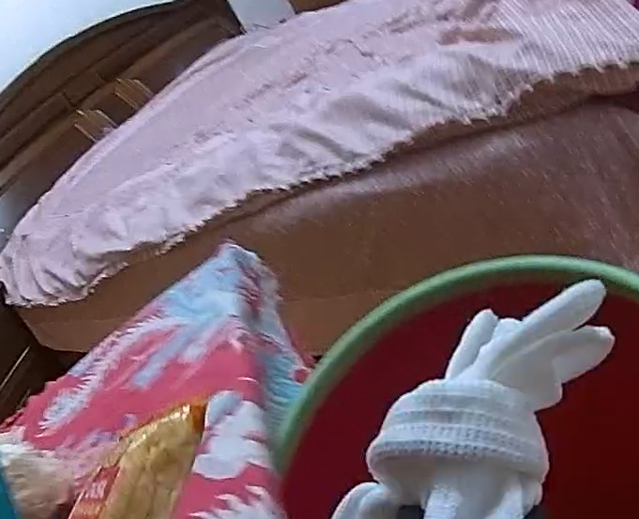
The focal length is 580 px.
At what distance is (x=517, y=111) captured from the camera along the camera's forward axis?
1.984 feet

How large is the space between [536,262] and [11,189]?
2.251 metres

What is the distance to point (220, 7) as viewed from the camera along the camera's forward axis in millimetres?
2959

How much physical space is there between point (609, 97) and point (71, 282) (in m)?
1.287

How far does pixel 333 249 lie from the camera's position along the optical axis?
82.6cm

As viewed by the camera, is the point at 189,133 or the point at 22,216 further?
the point at 22,216

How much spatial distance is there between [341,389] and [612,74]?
1.481ft

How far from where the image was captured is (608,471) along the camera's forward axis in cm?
31.9

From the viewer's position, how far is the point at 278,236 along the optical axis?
0.871m

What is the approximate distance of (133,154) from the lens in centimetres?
182.7

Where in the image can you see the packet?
[138, 487]

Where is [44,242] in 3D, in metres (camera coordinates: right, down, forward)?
(-0.861, -0.090, 1.654)

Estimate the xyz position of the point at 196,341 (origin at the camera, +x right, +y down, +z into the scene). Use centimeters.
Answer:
(-8.4, 5.2, 38.3)

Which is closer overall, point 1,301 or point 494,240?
point 494,240

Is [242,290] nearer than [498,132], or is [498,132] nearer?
[242,290]

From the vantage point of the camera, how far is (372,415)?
1.059 ft

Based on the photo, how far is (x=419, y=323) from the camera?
31.5cm

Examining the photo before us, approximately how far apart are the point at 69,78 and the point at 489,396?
2.648m
